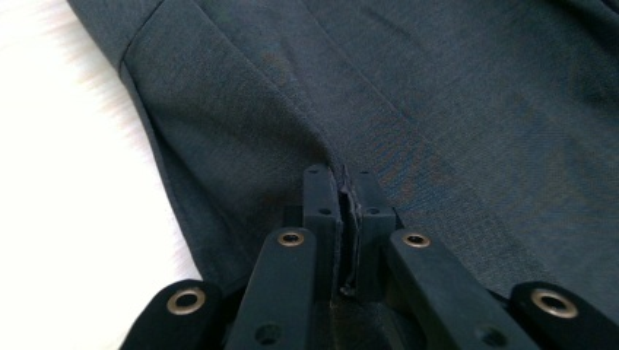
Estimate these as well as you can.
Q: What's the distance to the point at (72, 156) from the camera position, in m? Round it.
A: ~0.18m.
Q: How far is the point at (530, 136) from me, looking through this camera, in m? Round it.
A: ~0.20m.
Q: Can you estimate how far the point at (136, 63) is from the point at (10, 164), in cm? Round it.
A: ~9cm.
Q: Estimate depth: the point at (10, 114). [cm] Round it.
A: ~19cm.
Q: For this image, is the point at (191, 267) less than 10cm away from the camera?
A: Nope.
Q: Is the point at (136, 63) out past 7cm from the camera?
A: Yep.
